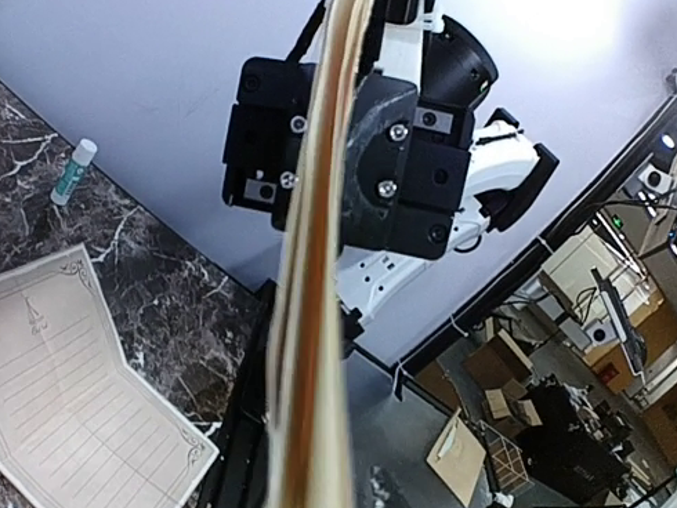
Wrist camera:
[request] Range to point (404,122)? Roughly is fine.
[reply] 17 cm
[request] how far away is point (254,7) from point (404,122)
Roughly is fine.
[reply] 55 cm
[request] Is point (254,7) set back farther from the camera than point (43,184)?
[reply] yes
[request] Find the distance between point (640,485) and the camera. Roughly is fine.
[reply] 338 cm
